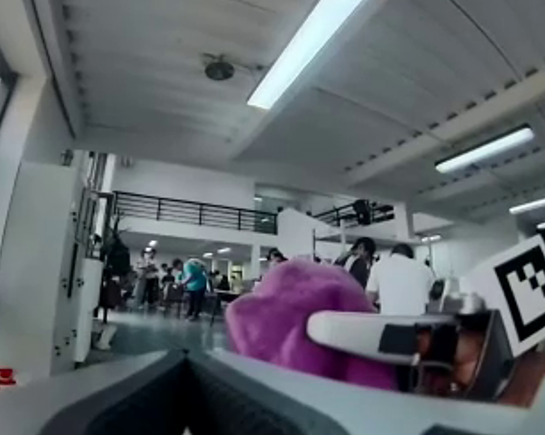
Camera distance of the surface at (x=266, y=81)? Report lengths in m. Answer in JSON.
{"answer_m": 1.77}
The purple cloth at (x=301, y=318) is how far from the camera? Report lengths in m. Answer in JSON.
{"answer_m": 0.22}
For the surface at (x=346, y=113) and the surface at (x=186, y=75), which is farther from the camera? Answer in JSON.
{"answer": "surface at (x=346, y=113)"}
From the camera's viewpoint, is the surface at (x=335, y=339) closer in than the surface at (x=373, y=143)? Answer in JSON.
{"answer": true}
